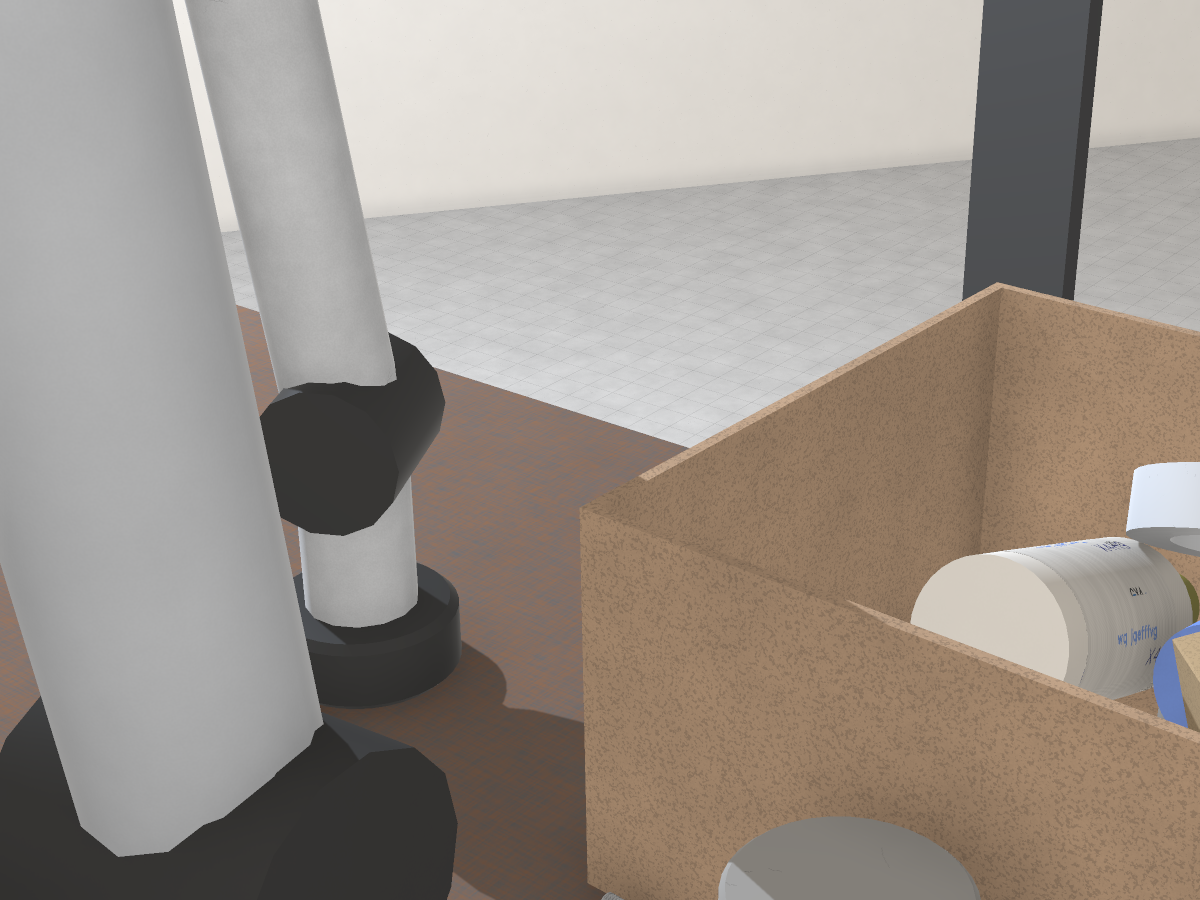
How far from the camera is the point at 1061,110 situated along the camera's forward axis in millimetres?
2023

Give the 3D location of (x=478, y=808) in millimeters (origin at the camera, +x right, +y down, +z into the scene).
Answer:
(-52, 153, 811)

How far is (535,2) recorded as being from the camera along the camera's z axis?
349.4 cm

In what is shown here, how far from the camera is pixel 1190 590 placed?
78.1 cm

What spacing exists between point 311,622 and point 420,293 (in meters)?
2.358

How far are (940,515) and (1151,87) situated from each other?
324.7 cm

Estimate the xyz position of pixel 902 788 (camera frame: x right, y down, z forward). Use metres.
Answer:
(0.101, 0.113, 0.633)

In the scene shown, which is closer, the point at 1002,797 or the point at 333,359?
the point at 1002,797

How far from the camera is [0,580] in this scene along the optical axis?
39.30 inches

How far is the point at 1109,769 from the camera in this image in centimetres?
57.4

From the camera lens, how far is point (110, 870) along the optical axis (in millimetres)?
545

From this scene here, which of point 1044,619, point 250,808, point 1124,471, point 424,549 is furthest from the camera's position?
point 424,549

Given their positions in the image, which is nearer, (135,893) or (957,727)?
(135,893)

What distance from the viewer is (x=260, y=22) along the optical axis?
2.515 ft

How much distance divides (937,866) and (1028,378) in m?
0.354

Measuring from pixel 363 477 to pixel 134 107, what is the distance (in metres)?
0.403

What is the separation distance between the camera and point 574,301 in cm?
316.7
